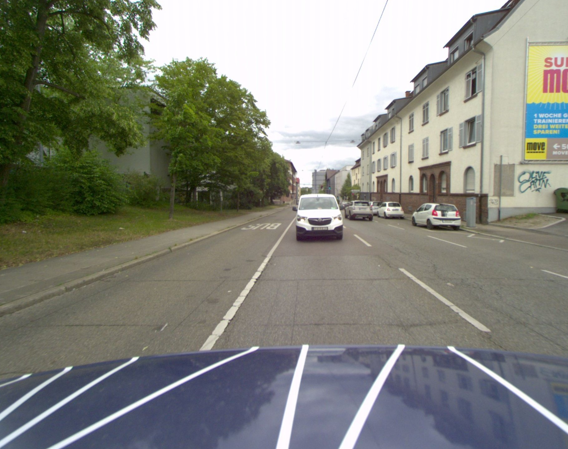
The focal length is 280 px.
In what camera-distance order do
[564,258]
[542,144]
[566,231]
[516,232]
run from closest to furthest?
[564,258] → [566,231] → [516,232] → [542,144]

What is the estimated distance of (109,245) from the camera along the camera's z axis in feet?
32.6

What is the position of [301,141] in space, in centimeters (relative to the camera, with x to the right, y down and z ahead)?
(208, -913, 3057)

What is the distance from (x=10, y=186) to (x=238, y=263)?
8.66 m

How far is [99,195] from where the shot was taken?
13494 millimetres

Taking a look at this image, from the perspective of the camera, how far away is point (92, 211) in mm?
13396

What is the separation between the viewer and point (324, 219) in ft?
35.8

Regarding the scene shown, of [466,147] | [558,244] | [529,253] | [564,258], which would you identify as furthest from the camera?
[466,147]

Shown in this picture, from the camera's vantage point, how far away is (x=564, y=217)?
14363mm

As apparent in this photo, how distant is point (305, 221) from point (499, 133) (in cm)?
1296

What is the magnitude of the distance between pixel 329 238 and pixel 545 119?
47.5 feet

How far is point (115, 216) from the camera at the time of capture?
15.1 meters

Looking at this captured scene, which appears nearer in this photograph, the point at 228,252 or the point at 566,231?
the point at 228,252

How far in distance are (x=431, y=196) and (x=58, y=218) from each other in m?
24.4

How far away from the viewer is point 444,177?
21.2 metres

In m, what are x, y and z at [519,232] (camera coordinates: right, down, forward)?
(11.70, 0.40, 13.19)

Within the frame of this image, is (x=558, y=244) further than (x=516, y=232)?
No

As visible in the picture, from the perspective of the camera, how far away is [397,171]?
32.3 meters

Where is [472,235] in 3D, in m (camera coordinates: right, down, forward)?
(9.54, 0.56, 13.61)

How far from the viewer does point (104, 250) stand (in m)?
9.30

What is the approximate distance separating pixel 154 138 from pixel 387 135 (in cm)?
2918

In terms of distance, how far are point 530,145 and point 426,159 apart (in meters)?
9.28
